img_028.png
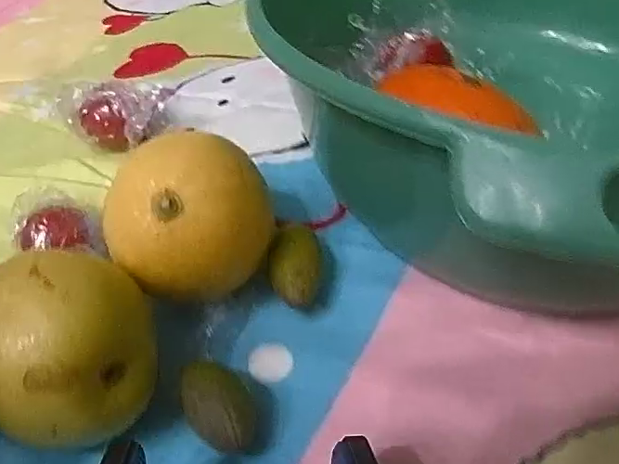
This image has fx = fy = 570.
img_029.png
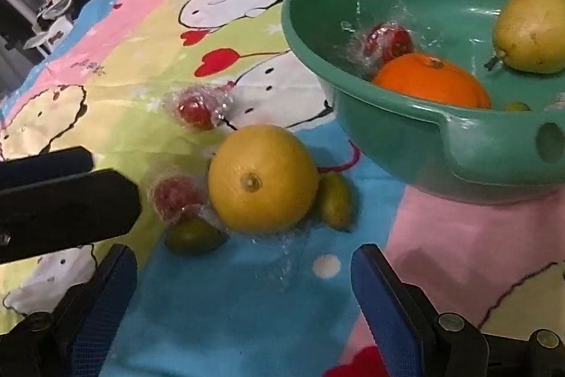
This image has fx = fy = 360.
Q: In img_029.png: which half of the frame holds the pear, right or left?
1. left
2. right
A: 2
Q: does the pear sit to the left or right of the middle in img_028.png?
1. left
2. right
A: 1
